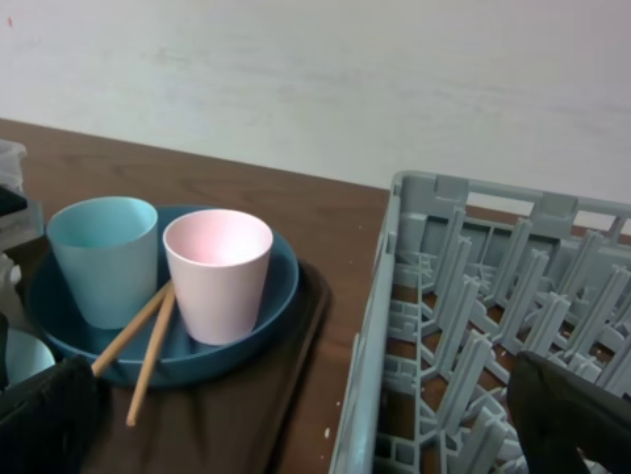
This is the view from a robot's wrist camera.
Prompt: The pink cup at (218, 238) would linger in the frame longest under a pan in which direction, left or right?
Response: Left.

Prompt: Trimming a strip off just one side edge, which side, left or right, would you crop to cut out the light-blue cup at (104, 229) but keep the pink cup at (218, 238)?
Response: Left.

